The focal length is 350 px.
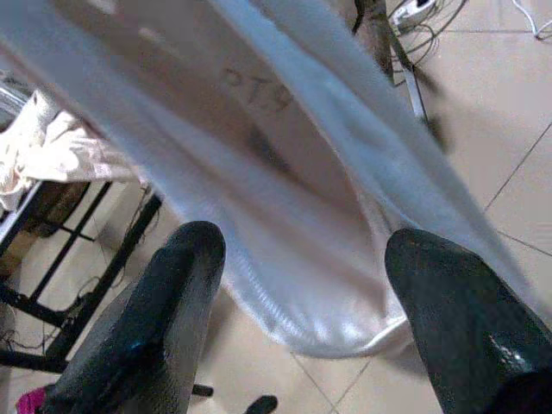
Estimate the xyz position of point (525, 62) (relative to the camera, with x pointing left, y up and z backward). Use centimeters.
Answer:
(-61.3, 36.1, -88.0)

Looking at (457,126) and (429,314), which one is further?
(457,126)

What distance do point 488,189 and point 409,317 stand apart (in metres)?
0.855

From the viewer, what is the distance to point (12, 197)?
0.654 metres

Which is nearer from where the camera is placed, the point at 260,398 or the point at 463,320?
the point at 463,320

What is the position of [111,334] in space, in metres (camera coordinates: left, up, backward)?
(0.029, -0.022, -0.060)

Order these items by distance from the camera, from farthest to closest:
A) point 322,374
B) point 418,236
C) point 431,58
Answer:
point 431,58, point 322,374, point 418,236

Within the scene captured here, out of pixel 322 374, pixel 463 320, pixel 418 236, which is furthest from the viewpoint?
pixel 322 374

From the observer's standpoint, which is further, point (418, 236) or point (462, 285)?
point (418, 236)

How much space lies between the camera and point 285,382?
88.3cm

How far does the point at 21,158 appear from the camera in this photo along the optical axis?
0.689 metres

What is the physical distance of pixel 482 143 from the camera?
85.8 cm

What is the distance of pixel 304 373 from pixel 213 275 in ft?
2.865

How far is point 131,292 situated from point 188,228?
28 mm

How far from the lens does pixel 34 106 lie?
831 mm

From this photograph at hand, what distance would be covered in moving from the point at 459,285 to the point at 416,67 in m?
1.173

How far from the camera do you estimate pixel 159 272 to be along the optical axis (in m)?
0.070

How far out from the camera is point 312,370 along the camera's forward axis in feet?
2.812

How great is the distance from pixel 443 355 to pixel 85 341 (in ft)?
0.227

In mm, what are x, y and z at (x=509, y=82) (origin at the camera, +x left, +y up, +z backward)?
(-574, 312, -882)

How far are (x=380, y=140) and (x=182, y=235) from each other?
61 mm

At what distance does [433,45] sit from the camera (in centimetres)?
108.2

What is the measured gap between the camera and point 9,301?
2.429 feet
